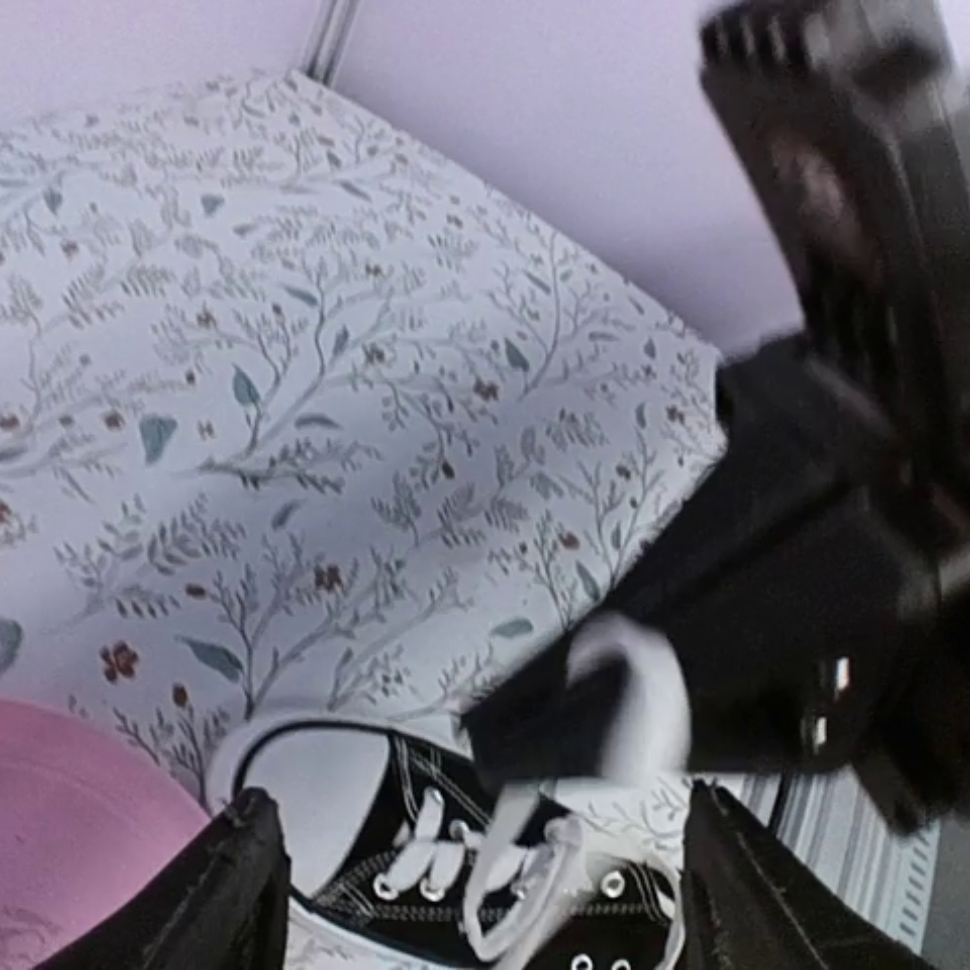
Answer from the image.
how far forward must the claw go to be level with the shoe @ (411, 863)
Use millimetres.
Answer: 69 millimetres in the pointing direction.
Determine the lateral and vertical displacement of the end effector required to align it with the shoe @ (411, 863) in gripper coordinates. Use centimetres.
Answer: In the tool frame, pointing the fingers straight at the shoe @ (411, 863) calls for a shift of 2.5 centimetres to the left and 12.2 centimetres down.
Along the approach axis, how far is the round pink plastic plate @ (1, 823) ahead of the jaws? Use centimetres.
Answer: 5.0 centimetres in the pointing direction.
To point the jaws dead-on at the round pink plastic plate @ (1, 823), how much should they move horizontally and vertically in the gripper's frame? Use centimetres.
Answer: The gripper should go 17.5 centimetres to the left and 10.6 centimetres down.
